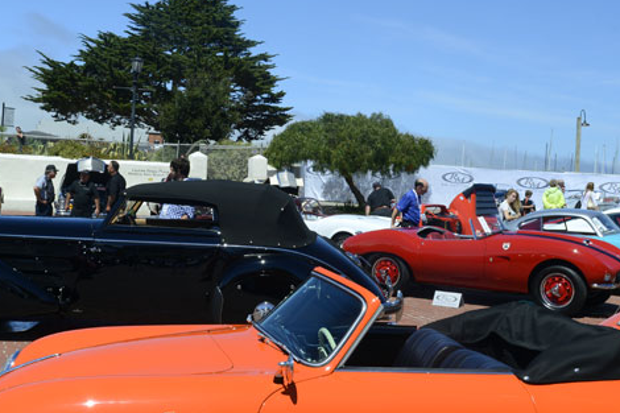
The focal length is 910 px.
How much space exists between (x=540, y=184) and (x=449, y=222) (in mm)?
14998

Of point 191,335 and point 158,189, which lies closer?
point 191,335

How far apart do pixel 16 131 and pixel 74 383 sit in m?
30.2

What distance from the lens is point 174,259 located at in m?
8.34

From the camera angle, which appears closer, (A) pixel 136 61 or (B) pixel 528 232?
(B) pixel 528 232

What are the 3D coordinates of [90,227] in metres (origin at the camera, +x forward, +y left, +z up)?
(8.46, 2.09, -0.20)

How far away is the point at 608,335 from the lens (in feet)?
13.8

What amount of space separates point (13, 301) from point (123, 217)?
1.28m

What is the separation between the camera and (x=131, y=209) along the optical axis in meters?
8.58

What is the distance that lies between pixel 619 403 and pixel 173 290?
516 centimetres

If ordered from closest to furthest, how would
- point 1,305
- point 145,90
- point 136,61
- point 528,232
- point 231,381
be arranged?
point 231,381, point 1,305, point 528,232, point 136,61, point 145,90

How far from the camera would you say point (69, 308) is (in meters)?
8.26

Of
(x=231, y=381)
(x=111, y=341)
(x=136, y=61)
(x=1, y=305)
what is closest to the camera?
(x=231, y=381)

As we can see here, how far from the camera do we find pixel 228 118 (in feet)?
182

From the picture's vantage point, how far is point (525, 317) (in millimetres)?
4659

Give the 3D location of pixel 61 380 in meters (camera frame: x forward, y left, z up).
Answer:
(3.61, 1.01, -0.71)

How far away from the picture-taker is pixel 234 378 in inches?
143

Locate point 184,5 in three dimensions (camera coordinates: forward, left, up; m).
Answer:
(58.02, 8.18, 12.97)

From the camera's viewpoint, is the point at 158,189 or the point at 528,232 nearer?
the point at 158,189

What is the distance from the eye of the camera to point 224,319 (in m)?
8.39

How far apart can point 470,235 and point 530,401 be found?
9362mm

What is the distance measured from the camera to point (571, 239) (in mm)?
12091

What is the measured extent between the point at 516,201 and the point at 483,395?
49.9 ft
